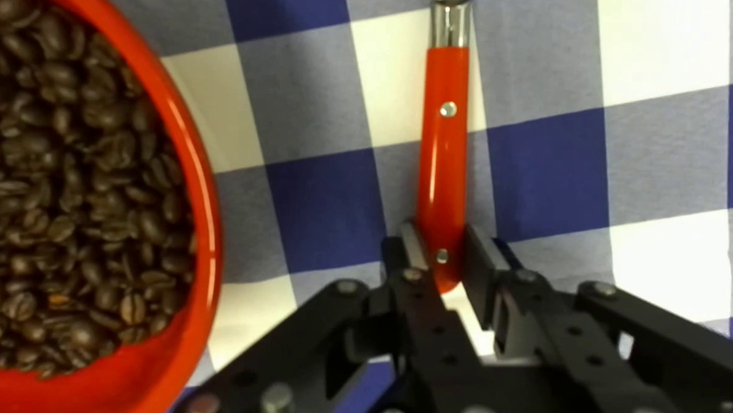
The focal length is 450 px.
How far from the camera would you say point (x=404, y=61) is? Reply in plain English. From where the picture was taken, point (x=404, y=61) is about 0.156 m away.
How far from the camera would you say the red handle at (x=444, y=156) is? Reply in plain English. From where the picture was taken, the red handle at (x=444, y=156) is about 0.154 m away.
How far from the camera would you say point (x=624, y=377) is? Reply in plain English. From where the picture was taken, point (x=624, y=377) is about 0.086 m away.
